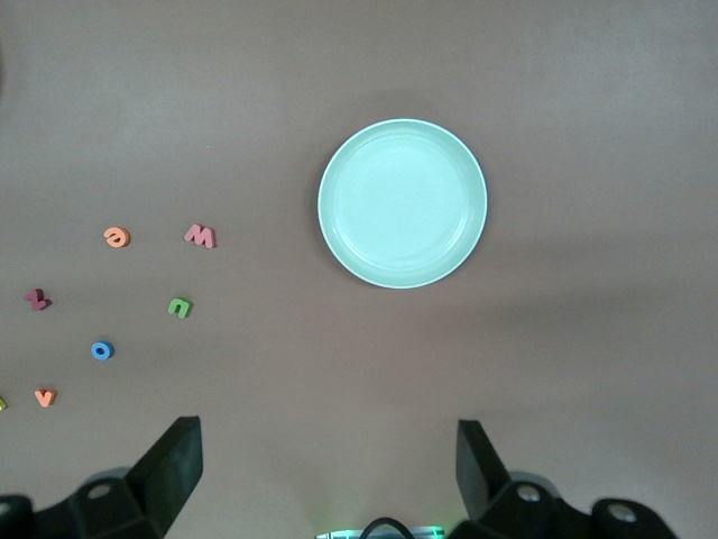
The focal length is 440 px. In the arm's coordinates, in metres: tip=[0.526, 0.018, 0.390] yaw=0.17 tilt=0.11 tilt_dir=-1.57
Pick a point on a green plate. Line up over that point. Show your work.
Green plate: at (402, 203)
Spot straight below the gripper: (355, 250)
Error right in the image ≈ 0.058 m
Error up in the image ≈ 0.056 m
Image right, in the arm's axes = (cos(yaw), sin(yaw)) = (cos(0.17), sin(0.17)) = (0.986, 0.169)
Image up, in the arm's axes = (-sin(yaw), cos(yaw)) = (-0.169, 0.986)
Move = error right × image right + error up × image up = 0.058 × (0.986, 0.169) + 0.056 × (-0.169, 0.986) = (0.048, 0.065) m
Goal = tip + move = (0.526, 0.018) + (0.048, 0.065) = (0.574, 0.083) m
Distance to move = √(0.048² + 0.065²) = 0.081 m
Already lined up (within 0.02 m)? 0.081 ≥ 0.02, so no
